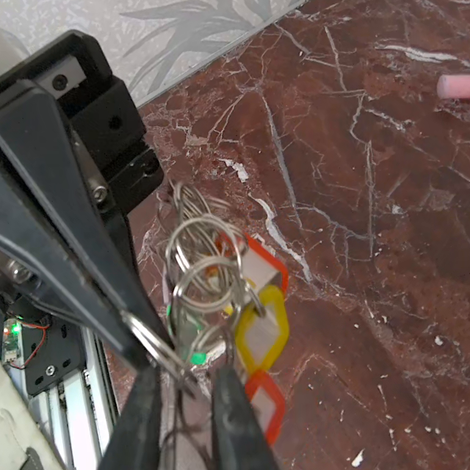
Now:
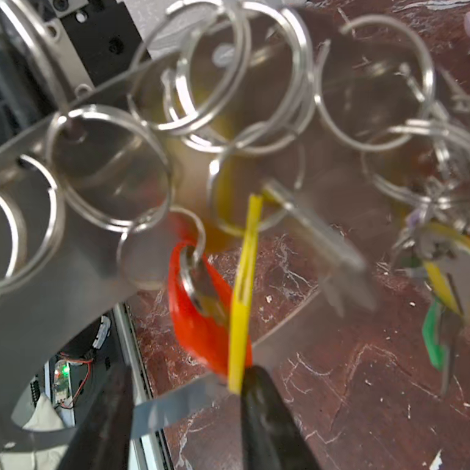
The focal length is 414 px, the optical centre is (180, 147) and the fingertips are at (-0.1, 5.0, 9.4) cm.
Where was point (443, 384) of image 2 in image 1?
[371, 397]
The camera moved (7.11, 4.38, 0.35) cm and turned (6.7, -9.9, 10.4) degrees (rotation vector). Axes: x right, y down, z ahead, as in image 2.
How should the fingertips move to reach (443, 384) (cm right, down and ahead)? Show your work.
Match in image 1: (371, 397)
Lens distortion: small
Corrected for the turn = (371, 397) rotated by (-6.7, 9.9, -10.4) degrees = (546, 449)
Parallax in x = 546 - 443 = 103 px
Pixels from centre = 546 - 180 = 366 px
Depth = (focal length · move right - pixels from centre · move ahead) / parallax = (414 · 7.11 - 366 · 0.35) / 103 = (2943.54 - 128.1) / 103 = 2815.44 / 103 = 27.3 cm
Right of the camera ≈ 17.4 cm
Down from the camera ≈ 14.7 cm
From the fingertips = (right, down, depth) - fingertips = (17.4, 14.7, 27.3) - (-0.1, 5.0, 9.4) = (17.5, 9.7, 17.9) cm
Between the fingers? no
